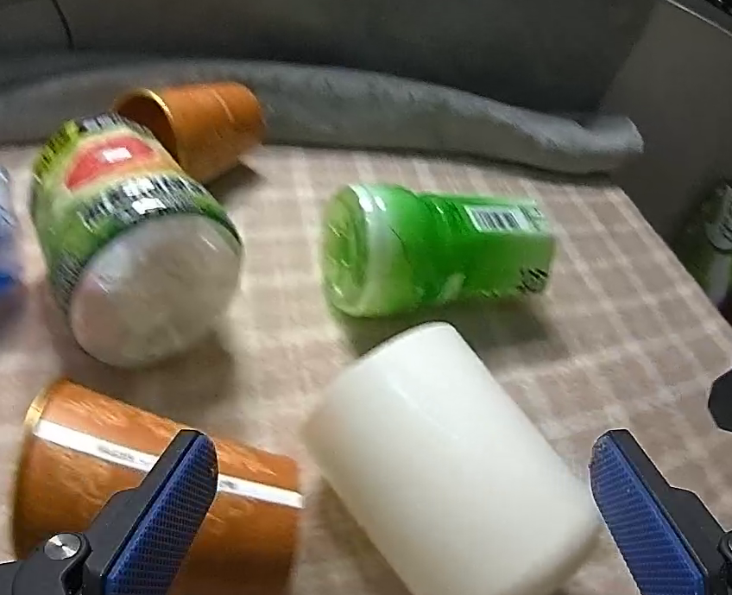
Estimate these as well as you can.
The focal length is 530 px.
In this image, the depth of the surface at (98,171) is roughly 7.6in.
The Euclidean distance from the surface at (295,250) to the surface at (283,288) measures 1.3in.
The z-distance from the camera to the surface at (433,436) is 6.2in.
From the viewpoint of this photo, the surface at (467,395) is 6.5in away.
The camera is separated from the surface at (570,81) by 17.8in.
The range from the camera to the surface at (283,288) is 11.1in.
